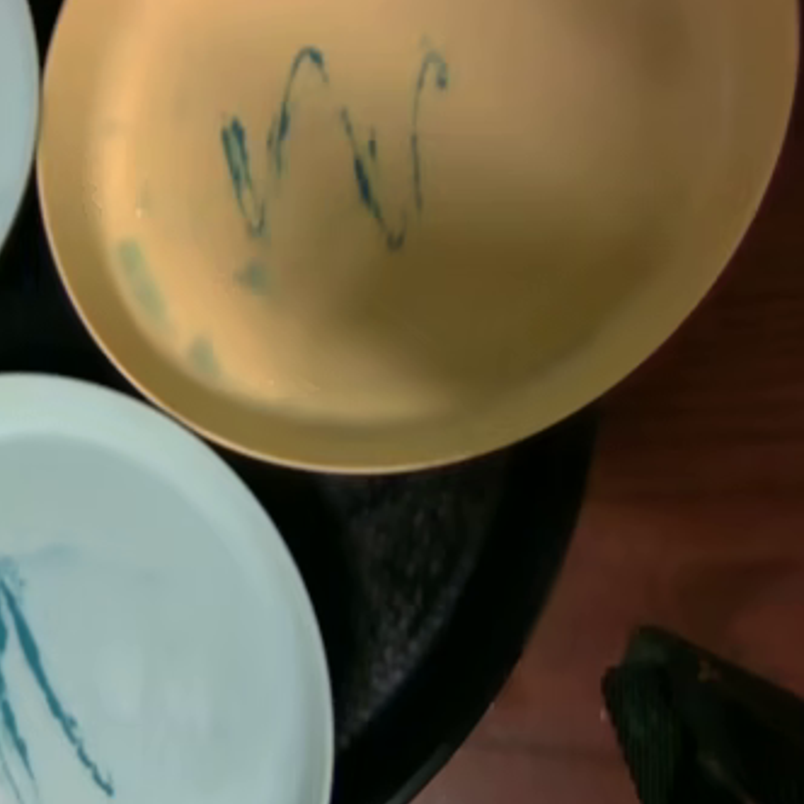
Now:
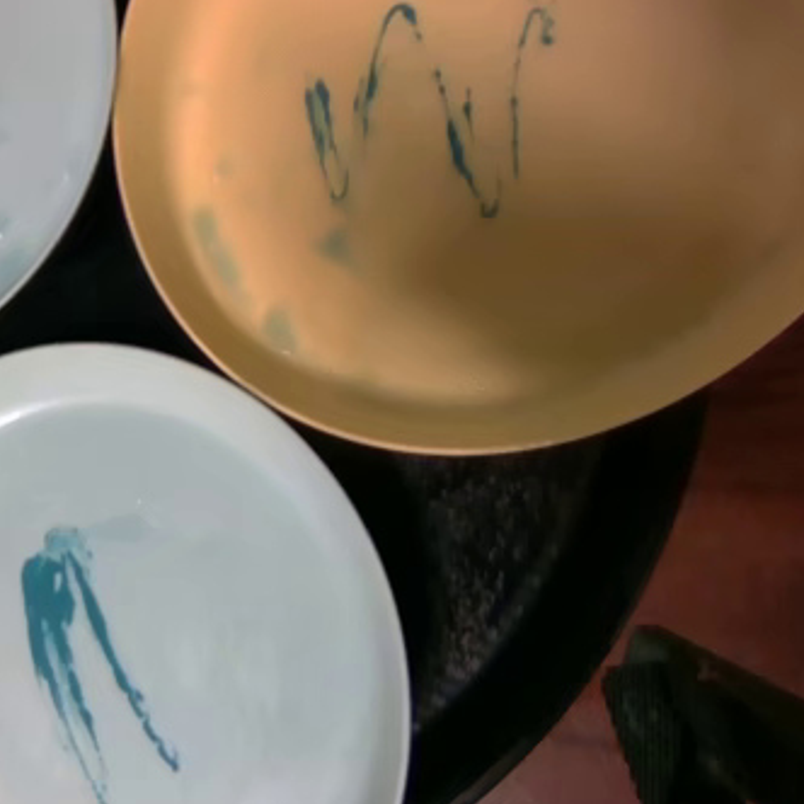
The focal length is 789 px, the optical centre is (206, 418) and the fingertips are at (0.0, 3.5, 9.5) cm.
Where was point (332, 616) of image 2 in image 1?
[258, 637]
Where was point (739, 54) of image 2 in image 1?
[617, 94]
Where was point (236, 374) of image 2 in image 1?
[160, 401]
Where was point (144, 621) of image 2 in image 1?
[76, 647]
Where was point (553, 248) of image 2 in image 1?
[456, 275]
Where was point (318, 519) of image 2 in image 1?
[243, 543]
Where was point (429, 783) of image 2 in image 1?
[355, 795]
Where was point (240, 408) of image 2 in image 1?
[166, 434]
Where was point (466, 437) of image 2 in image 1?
[382, 455]
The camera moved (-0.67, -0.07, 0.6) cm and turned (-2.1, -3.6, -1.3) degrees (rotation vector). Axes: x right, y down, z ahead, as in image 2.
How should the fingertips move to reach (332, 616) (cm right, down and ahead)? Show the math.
In image 1: (258, 637)
Lens distortion: small
Without the rotation = (258, 637) rotated by (2.1, 3.6, 1.3) degrees = (303, 609)
Shift in x = 303 - 332 = -29 px
Pixels from centre = 303 - 206 = 97 px
Depth = (focal length * move right - pixels from centre * move ahead) / shift = (789 * (-0.67) - 97 * 0.6) / (-29) = (-528.63 - 58.2) / (-29) = -586.83 / (-29) = 20.2 cm
Right of the camera = (x - centre x) * depth / focal length = (332 - 206) * 20.2 / 789 = 3.2 cm
Down from the camera = (y - centre y) * depth / focal length = (616 - 418) * 20.2 / 789 = 5.1 cm
Offset = (right, down, depth) - fingertips = (3.2, 5.1, 20.2) - (0.0, 3.5, 9.5) = (3.2, 1.6, 10.7) cm
Would closing now pinch that exact spot? no
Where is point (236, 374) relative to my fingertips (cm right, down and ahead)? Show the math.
In image 1: (160, 401)
Lens distortion: small
Without the rotation = (160, 401) rotated by (2.1, 3.6, 1.3) degrees = (210, 372)
Shift in x = 210 - 236 = -26 px
Pixels from centre = 210 - 206 = 4 px
Depth = (focal length * move right - pixels from centre * move ahead) / shift = (789 * (-0.67) - 4 * 0.6) / (-26) = (-528.63 - 2.4) / (-26) = -531.03 / (-26) = 20.4 cm
Right of the camera = (x - centre x) * depth / focal length = (236 - 206) * 20.4 / 789 = 0.8 cm
Down from the camera = (y - centre y) * depth / focal length = (374 - 418) * 20.4 / 789 = -1.1 cm
Offset = (right, down, depth) - fingertips = (0.8, -1.1, 20.4) - (0.0, 3.5, 9.5) = (0.8, -4.6, 10.9) cm
Would closing now pinch that exact spot? no
